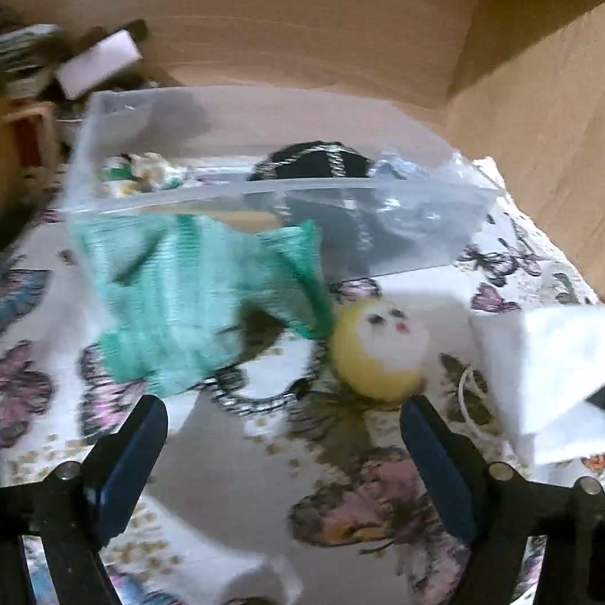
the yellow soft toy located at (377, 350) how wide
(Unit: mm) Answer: 43
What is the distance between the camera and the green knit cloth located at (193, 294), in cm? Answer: 11.0
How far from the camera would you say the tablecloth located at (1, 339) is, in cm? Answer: 13.6
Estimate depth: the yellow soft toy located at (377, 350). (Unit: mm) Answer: 137
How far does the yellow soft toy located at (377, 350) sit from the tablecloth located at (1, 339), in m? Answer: 0.185
